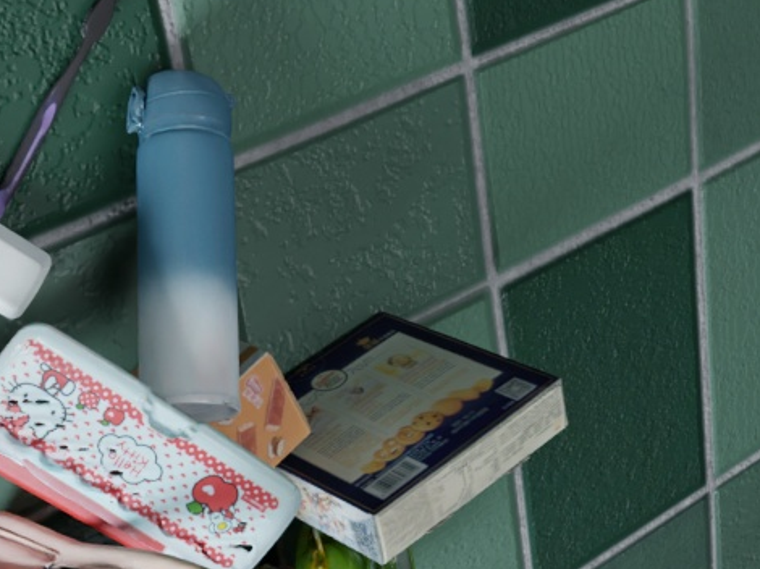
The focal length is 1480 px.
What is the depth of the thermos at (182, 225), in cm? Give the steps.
Edge pixels: (177, 69), (193, 419)
Real size across the view ≈ 22.0 cm
Size in the image = √((193 − 177)² + (419 − 69)²) = 350 px
Depth = focal length × real size / size in the image = 1480 × 22.0 / 350 = 93.0 cm
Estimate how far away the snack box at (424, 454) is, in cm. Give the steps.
Edge pixels: (313, 528), (533, 367)
Real size across the view ≈ 19.2 cm
Size in the image = √((533 − 313)² + (528 − 367)²) = 273 px
Depth = focal length × real size / size in the image = 1480 × 19.2 / 273 = 104.1 cm
